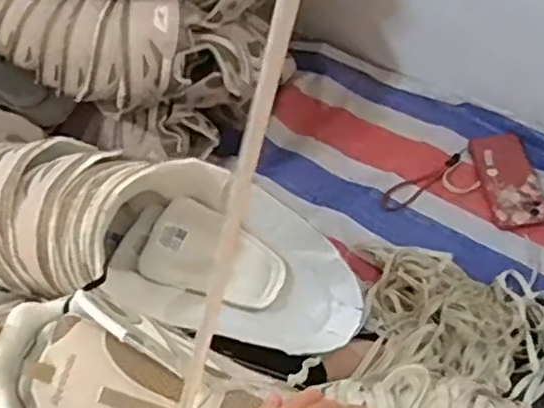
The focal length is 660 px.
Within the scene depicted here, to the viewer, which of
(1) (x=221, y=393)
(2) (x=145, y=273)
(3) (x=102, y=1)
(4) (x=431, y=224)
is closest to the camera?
(1) (x=221, y=393)

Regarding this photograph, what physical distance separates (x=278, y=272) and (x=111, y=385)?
0.756ft

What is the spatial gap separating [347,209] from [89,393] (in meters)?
0.581

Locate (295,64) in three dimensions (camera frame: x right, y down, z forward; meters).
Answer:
(0.040, -0.235, 1.113)

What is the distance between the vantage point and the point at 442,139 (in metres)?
1.004

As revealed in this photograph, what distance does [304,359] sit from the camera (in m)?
0.579

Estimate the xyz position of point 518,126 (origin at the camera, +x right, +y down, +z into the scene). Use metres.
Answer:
(0.365, -0.115, 0.984)

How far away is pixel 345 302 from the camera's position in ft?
2.060

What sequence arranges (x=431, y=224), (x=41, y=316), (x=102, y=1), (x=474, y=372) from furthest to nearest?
(x=431, y=224), (x=102, y=1), (x=474, y=372), (x=41, y=316)

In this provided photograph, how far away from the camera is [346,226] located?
93.1 centimetres

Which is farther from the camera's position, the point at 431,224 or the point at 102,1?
the point at 431,224

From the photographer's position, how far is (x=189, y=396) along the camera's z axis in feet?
1.432

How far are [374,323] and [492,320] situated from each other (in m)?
0.152

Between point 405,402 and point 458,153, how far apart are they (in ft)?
1.960

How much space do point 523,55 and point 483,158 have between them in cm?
15.9

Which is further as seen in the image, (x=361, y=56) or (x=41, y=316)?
(x=361, y=56)

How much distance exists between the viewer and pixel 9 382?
48.0 cm

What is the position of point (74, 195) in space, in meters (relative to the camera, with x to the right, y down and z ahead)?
(-0.178, -0.008, 0.589)

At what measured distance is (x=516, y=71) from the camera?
99.0 cm

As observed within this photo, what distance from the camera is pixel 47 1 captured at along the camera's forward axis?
0.824 m

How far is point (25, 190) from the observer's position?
1.981ft

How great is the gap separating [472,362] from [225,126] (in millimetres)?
525

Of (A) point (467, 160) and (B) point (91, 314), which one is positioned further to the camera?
(A) point (467, 160)
